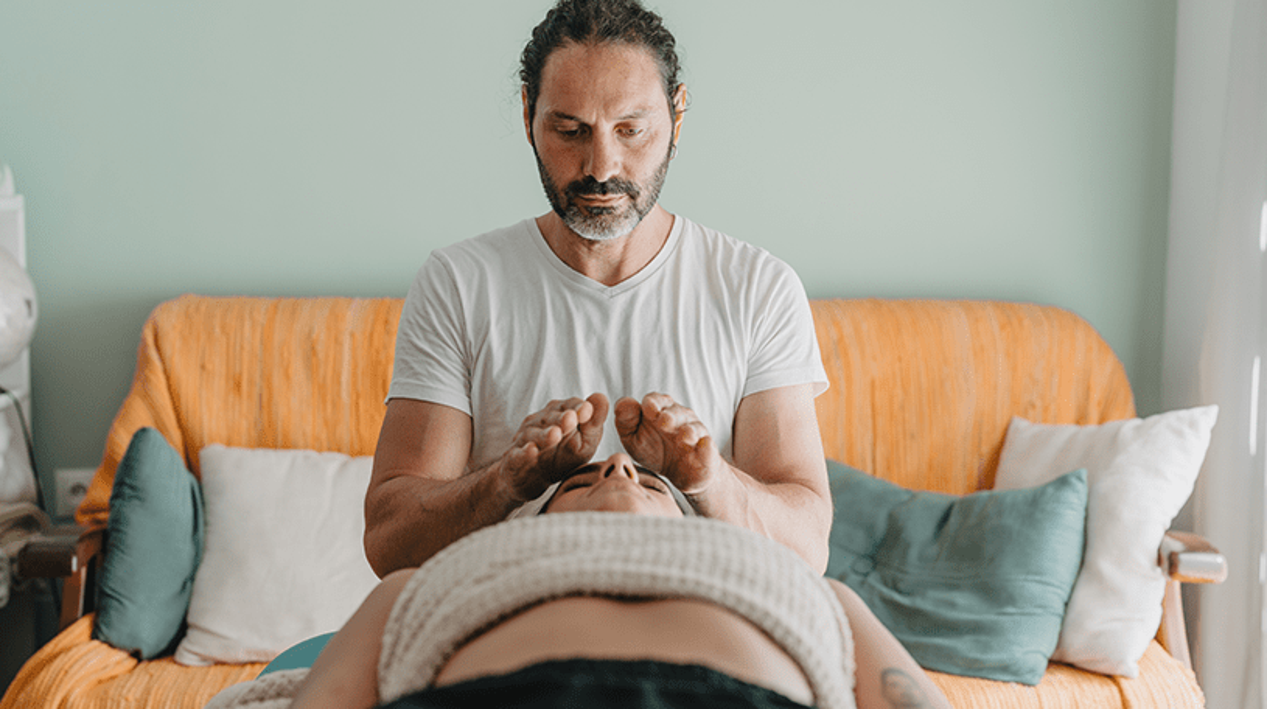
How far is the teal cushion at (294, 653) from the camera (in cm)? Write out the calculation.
Opposite edges: (258, 677), (335, 632)
Physical size ≈ 11.8 cm
Size in pixels = √((335 - 258)² + (677 - 632)²) = 89 px
Focal length ≈ 890 px
Depth = focal length · physical size / size in pixels = 890 · 11.8 / 89 = 118.0 cm
